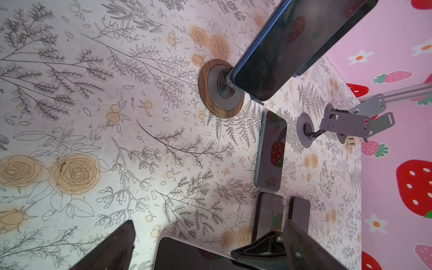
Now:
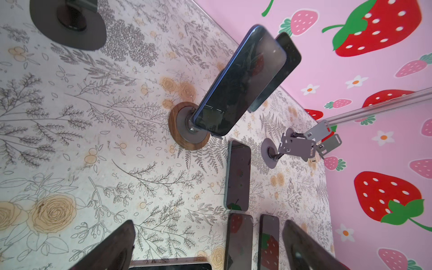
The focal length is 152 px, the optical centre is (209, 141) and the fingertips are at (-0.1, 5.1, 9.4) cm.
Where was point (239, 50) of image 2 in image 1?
out of view
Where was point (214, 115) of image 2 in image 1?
[258, 73]
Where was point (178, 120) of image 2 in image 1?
[209, 81]
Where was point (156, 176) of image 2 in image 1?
[183, 144]
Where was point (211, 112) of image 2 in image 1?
[255, 68]
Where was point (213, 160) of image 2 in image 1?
[245, 132]
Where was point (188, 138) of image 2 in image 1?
[220, 104]
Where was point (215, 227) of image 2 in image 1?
[244, 205]
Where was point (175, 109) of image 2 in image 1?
[206, 67]
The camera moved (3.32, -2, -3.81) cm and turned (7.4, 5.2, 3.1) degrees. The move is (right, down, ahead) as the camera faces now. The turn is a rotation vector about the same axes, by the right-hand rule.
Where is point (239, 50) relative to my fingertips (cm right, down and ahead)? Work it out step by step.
In image 1: out of view, so can't triangulate
Depth by eye ≈ 18.3 cm
Right of the camera ≈ 3.6 cm
Down from the camera ≈ -10.4 cm
Offset = (right, down, depth) − fingertips = (3.6, -10.4, 18.3) − (-0.1, 5.1, 9.4) = (3.7, -15.5, 8.9) cm
If I closed now, would that point be between the fingertips? no
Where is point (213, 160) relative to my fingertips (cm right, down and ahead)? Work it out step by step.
In image 1: (245, 132)
Lens distortion: small
Corrected for the turn = (245, 132) rotated by (-7.4, -5.2, -3.1) degrees = (231, 150)
Shift in x = 231 − 213 = 18 px
Pixels from centre = 231 − 209 = 22 px
Depth = (focal length × move right − pixels from centre × move ahead) ÷ shift = (152 × 3.32 − 22 × (-3.81)) ÷ 18 = (504.64 − (-83.82)) ÷ 18 = 588.46 ÷ 18 = 32.7 cm
Right of the camera ≈ 0.8 cm
Down from the camera ≈ 3.8 cm
Offset = (right, down, depth) − fingertips = (0.8, 3.8, 32.7) − (-0.1, 5.1, 9.4) = (0.9, -1.3, 23.3) cm
If I closed now, would that point be between the fingertips? no
